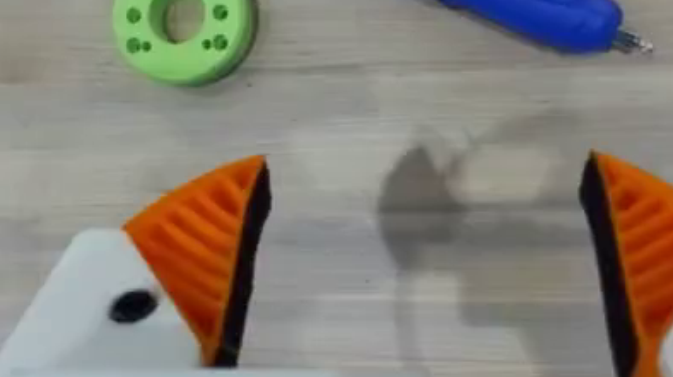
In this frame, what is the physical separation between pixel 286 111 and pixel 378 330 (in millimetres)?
153

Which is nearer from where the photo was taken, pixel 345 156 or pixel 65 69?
pixel 345 156

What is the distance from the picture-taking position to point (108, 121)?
44.0 cm

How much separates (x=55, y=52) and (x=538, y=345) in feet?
1.229

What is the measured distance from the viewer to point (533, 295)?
1.252 ft

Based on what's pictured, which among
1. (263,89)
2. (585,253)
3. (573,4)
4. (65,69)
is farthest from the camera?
(65,69)

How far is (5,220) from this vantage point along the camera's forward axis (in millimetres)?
460

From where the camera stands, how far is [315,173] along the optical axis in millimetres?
409

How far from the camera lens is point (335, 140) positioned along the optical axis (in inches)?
15.96

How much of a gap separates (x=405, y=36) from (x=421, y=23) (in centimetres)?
1.3

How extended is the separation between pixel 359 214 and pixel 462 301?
0.085 meters

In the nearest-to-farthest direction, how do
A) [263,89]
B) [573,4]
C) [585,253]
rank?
[573,4] → [585,253] → [263,89]

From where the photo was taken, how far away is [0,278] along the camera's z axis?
1.519 ft

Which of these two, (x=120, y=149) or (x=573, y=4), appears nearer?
(x=573, y=4)

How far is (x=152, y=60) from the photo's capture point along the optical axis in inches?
16.10

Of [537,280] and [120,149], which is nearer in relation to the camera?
[537,280]

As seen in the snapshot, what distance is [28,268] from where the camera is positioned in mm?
458

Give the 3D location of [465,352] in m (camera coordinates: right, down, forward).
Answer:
(0.081, 0.103, 0.393)

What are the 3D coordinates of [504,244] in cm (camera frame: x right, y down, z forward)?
(10.5, 3.5, 38.4)

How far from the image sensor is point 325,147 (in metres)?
0.407

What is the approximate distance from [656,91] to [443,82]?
13.1 centimetres

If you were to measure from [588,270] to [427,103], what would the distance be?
0.472 feet

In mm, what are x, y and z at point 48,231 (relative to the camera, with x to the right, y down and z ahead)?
(-193, 28, 453)
